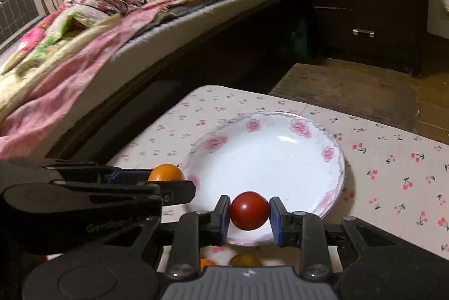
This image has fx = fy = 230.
* **the small red tomato near column 250, row 210 width across:** 2.4 cm
* **the small red tomato near column 250, row 210 depth value:** 13.1 cm
* **the pink patterned cover near column 417, row 196 depth estimate:** 20.7 cm
